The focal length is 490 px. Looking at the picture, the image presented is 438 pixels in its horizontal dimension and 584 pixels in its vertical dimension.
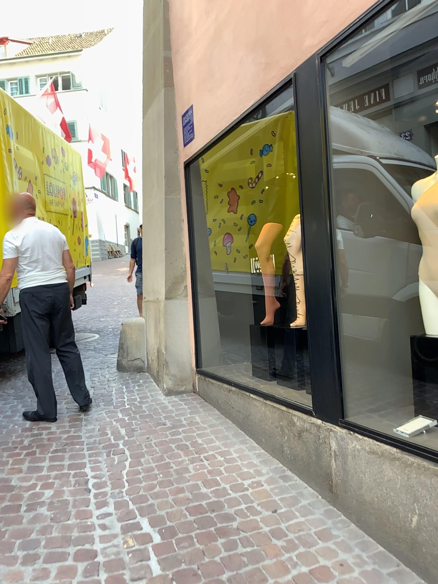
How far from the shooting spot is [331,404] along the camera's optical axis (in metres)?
2.41

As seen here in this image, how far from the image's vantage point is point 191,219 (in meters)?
4.24

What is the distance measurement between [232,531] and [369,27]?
2328 mm

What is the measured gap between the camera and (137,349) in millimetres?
4715

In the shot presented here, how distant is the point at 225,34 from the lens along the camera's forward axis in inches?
129

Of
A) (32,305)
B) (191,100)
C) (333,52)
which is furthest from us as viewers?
(191,100)

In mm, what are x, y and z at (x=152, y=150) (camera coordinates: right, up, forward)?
(-595, 1240, 4316)

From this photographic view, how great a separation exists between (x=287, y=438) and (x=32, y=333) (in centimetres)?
203

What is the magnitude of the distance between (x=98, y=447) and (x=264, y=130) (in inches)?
96.7

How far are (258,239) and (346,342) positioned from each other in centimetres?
140

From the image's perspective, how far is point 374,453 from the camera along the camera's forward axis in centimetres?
212

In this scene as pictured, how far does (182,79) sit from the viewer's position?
407cm

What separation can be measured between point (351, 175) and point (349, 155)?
10 centimetres

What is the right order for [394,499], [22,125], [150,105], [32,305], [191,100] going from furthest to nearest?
[22,125] → [150,105] → [191,100] → [32,305] → [394,499]

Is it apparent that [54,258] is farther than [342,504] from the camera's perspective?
Yes

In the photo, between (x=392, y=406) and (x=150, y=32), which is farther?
(x=150, y=32)

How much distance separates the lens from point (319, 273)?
7.81 feet

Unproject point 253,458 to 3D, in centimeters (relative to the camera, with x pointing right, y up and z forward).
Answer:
(20, -102, 294)

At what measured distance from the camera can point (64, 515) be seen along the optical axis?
2389 millimetres

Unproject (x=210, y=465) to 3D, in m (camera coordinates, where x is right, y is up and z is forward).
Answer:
(-0.06, -1.03, 2.87)

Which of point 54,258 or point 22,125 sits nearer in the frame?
point 54,258

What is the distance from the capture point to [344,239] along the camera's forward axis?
242 centimetres

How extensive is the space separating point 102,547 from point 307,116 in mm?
2241
